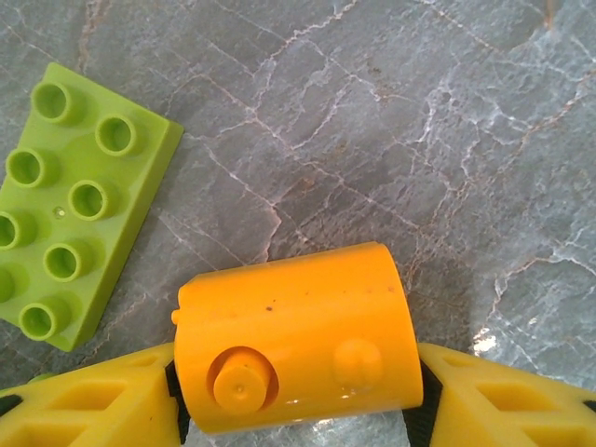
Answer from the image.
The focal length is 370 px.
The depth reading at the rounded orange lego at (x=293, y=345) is 6.5 centimetres.
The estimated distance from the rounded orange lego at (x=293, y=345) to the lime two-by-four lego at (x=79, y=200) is 6.0 centimetres.
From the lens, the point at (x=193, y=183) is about 9.3 centimetres away.
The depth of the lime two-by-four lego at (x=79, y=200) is 8.5 centimetres.
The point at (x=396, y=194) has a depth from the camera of 8.9 centimetres.
